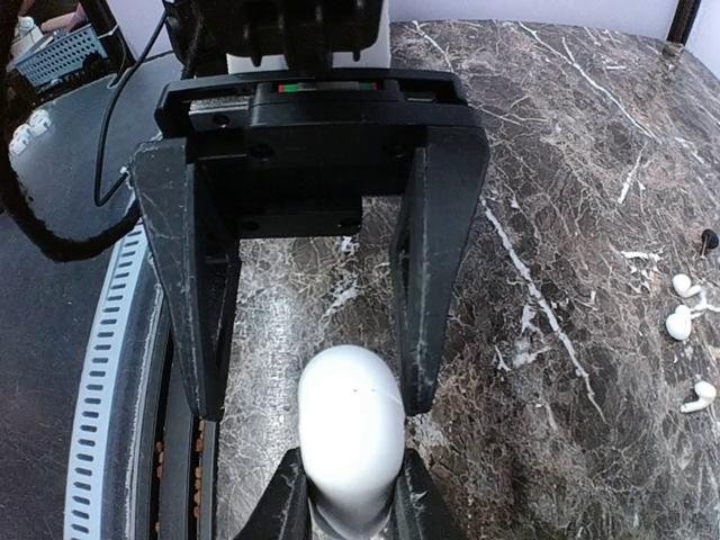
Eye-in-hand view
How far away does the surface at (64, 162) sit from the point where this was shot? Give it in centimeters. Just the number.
40.3
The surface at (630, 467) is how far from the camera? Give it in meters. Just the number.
0.172
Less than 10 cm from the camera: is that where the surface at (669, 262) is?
no
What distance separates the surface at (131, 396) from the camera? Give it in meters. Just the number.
0.234
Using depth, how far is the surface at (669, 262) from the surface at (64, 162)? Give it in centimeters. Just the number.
67.2
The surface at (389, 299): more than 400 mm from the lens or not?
no
